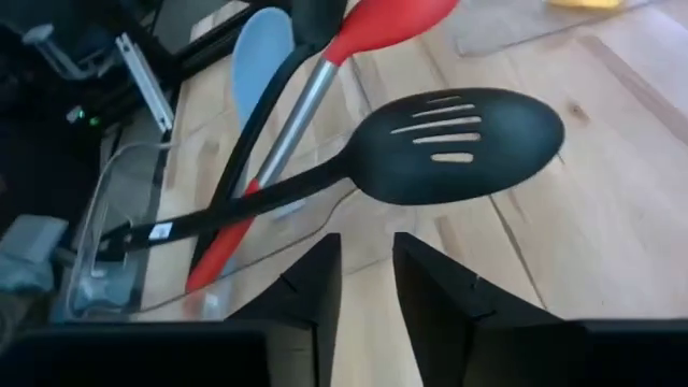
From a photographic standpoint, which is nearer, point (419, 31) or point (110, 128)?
point (419, 31)

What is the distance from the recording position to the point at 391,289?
0.256 m

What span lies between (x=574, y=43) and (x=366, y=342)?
11.56 inches

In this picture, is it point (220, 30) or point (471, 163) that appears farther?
point (220, 30)

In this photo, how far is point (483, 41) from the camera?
32.9 centimetres

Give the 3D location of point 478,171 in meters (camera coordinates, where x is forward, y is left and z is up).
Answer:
(0.151, -0.059, 0.009)

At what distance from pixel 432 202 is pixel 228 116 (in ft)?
1.274

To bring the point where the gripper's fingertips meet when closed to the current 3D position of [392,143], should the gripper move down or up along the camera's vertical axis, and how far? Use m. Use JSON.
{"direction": "up", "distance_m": 0.042}

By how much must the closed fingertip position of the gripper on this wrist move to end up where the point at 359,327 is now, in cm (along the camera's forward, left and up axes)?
(14.4, -0.2, -8.0)

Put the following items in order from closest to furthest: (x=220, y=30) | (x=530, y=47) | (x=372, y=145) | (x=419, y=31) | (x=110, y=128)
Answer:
1. (x=372, y=145)
2. (x=419, y=31)
3. (x=530, y=47)
4. (x=220, y=30)
5. (x=110, y=128)

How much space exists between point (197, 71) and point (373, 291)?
1.650ft

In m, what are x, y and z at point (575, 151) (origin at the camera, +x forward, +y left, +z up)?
(0.245, -0.165, 0.029)

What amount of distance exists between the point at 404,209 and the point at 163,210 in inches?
12.23

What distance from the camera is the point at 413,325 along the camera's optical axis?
92 mm

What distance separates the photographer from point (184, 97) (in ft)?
1.849

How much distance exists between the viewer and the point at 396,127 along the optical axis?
0.172 m

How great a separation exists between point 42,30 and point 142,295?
2505 mm

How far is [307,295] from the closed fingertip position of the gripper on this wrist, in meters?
0.045

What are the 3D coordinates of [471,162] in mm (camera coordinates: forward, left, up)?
(153, -57, 13)

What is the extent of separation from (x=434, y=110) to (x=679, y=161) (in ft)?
0.561

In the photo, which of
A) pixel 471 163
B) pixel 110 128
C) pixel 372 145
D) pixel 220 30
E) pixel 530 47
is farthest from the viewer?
pixel 110 128

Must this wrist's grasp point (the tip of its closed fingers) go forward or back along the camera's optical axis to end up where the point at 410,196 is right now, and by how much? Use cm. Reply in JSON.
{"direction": "forward", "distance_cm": 5.0}

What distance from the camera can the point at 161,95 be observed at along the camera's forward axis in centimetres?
54.2

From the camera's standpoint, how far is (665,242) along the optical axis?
198 millimetres

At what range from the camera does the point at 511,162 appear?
15.0 cm

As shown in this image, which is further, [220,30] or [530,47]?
[220,30]

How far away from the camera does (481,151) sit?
0.153 metres
